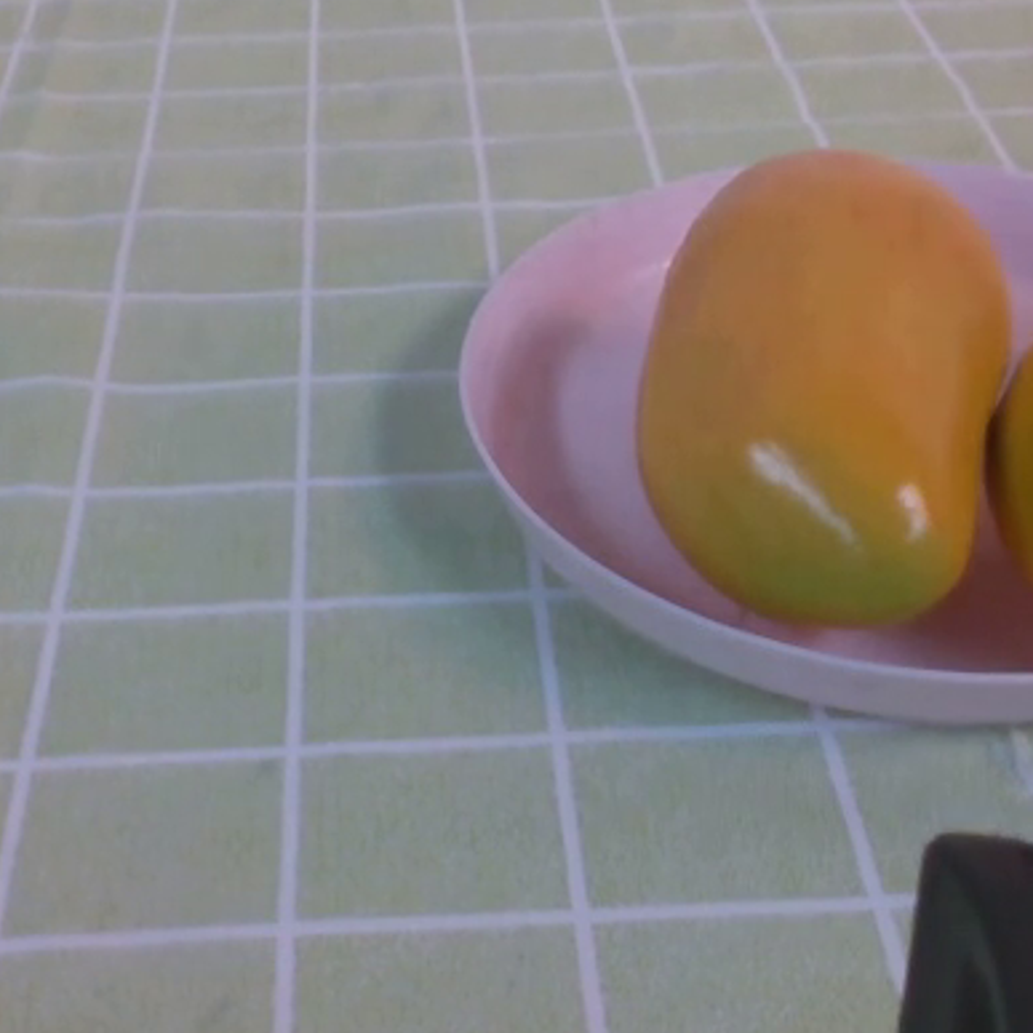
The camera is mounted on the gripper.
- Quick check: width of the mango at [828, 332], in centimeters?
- 6.2cm
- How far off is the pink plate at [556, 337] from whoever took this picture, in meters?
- 0.377m
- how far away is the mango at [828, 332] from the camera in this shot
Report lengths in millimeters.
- 281mm
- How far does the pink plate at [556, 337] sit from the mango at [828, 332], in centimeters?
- 10.5cm
